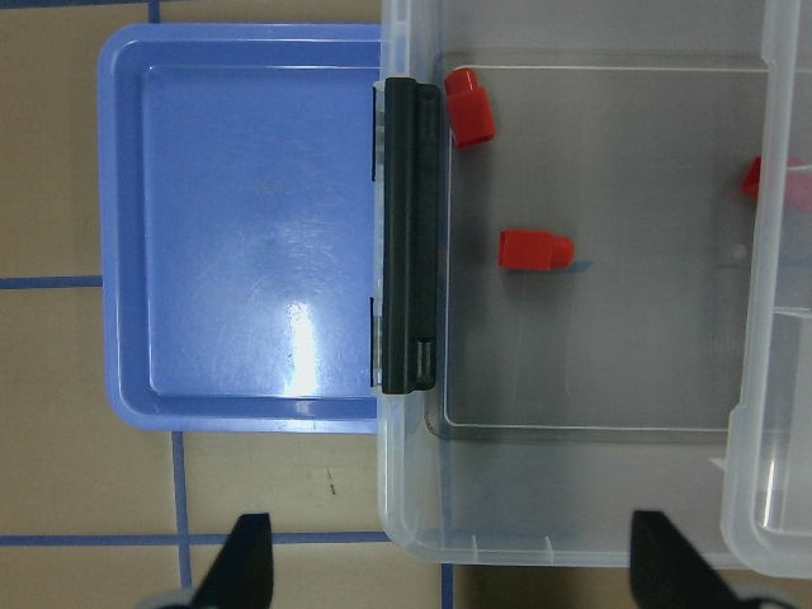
The straight-line distance between the gripper tips and the red block near [525, 250] is 33 centimeters.
